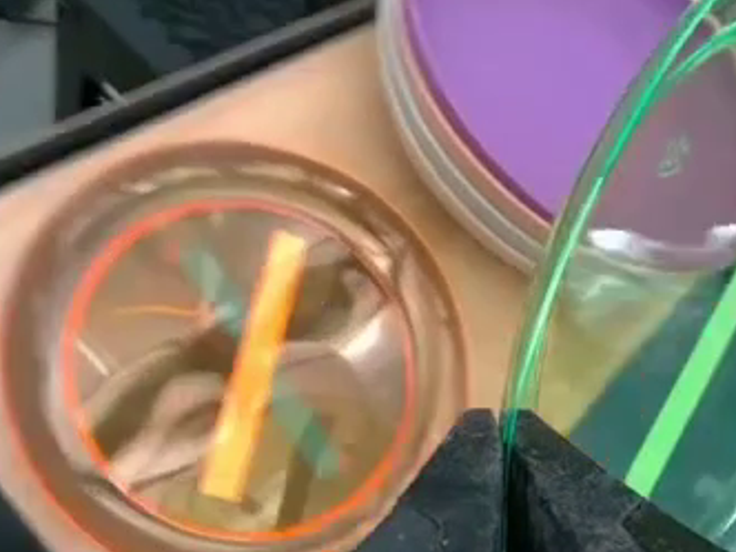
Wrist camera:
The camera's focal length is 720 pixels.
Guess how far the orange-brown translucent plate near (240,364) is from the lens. 249 millimetres
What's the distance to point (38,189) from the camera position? 248 millimetres
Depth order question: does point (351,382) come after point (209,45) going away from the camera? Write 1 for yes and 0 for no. 0
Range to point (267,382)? 250 millimetres
